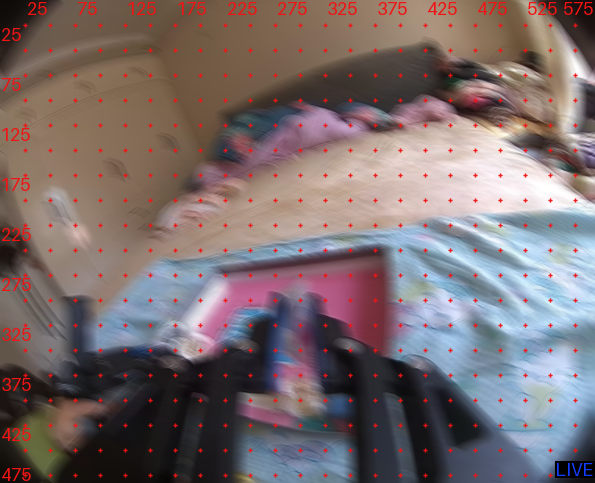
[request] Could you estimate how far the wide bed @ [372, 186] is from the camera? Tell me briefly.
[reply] Somewhere near 21.8 inches.
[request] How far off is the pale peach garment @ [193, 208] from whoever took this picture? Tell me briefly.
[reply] Estimated at 40.8 inches.
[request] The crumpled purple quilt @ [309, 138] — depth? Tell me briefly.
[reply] Estimated at 51.3 inches.
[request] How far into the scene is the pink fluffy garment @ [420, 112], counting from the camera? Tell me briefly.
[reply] I'd estimate 40.4 inches.
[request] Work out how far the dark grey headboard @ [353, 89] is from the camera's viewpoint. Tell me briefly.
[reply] About 59.5 inches from the camera.
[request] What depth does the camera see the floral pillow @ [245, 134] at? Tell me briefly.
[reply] The camera is 51.4 inches from the floral pillow @ [245, 134].
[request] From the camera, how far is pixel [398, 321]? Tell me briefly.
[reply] Close to 8.6 inches.
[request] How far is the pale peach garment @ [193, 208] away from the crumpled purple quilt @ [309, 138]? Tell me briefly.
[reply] Close to 31.5 inches.
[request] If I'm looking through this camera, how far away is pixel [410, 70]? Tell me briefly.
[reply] The camera is 48.4 inches from pixel [410, 70].
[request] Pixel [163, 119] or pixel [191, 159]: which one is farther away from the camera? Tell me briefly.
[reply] That's pixel [191, 159].
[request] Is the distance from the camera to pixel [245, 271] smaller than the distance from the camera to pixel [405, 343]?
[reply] no
